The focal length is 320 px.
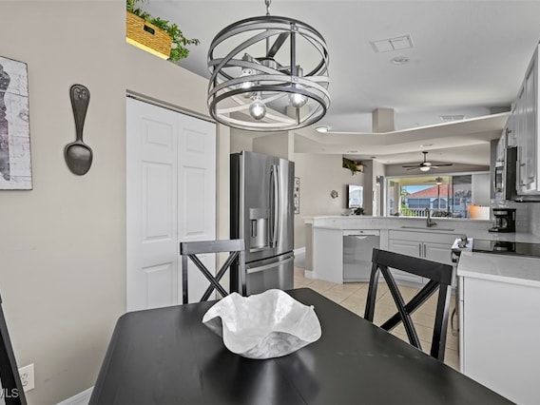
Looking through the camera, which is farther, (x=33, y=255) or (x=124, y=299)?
(x=124, y=299)

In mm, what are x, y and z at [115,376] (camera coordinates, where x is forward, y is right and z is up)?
(932, -455, -514)

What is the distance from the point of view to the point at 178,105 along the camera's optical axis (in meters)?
2.45

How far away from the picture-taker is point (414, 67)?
11.7 ft

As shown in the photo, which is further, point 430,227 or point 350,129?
point 350,129

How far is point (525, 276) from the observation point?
1.74 m

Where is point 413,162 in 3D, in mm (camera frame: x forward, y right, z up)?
(10198, 4426, 1254)

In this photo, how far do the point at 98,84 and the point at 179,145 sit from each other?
758mm

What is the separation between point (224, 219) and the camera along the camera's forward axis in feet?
9.85

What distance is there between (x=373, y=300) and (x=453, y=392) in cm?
75

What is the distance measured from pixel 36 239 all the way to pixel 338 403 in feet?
5.34

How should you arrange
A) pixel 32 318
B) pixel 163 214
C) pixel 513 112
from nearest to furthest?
pixel 32 318, pixel 163 214, pixel 513 112

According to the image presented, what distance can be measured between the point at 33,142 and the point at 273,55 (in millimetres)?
1293

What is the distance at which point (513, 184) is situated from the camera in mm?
2605

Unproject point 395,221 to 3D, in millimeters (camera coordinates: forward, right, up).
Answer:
(4798, 1823, -286)

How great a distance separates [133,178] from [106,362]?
56.8 inches

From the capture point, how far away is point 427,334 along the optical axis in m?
3.05

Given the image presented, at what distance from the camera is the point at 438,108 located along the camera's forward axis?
5071 mm

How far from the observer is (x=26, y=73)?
157cm

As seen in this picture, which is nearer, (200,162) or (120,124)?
(120,124)

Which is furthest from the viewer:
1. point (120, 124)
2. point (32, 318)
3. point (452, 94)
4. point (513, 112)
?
point (452, 94)

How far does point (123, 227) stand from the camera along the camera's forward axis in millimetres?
2063

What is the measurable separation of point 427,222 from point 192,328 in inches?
161
